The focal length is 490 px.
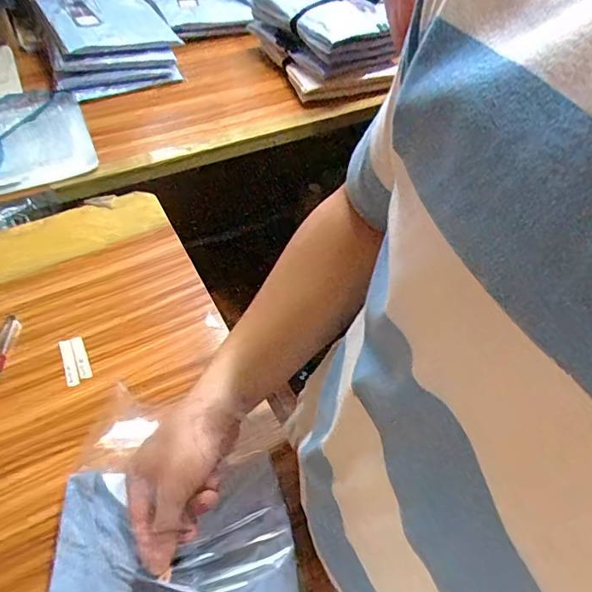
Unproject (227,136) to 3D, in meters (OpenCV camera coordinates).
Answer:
(-0.123, -0.288, 0.877)

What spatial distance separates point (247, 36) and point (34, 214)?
637 millimetres

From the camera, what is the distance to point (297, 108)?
92.9 cm

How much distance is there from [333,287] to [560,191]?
27.5cm

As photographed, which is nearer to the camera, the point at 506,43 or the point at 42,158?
the point at 506,43

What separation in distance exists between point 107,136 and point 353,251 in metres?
0.610

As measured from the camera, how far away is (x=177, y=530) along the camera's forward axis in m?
0.398

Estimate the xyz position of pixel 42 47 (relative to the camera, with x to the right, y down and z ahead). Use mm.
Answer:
(-524, -513, 997)

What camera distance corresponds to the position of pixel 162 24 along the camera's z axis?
3.270 ft

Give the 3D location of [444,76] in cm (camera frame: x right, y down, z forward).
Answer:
(6.5, -9.6, 21.5)

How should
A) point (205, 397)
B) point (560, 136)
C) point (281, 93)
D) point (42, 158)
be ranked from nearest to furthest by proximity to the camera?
point (560, 136), point (205, 397), point (42, 158), point (281, 93)

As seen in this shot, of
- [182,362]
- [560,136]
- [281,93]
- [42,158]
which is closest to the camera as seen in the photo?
[560,136]

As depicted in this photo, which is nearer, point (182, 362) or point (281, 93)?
point (182, 362)

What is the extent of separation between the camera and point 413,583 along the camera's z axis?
0.271 meters

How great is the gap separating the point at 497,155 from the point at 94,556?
43.1cm

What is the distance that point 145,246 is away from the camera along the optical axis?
68.6cm

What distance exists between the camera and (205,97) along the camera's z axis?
946mm

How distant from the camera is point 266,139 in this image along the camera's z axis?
900 mm

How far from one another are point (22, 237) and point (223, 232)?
15.28 inches

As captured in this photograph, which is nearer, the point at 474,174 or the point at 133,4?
the point at 474,174

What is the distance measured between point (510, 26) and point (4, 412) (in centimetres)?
57.2

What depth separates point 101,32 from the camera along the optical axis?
0.881 metres

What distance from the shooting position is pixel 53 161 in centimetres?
76.6
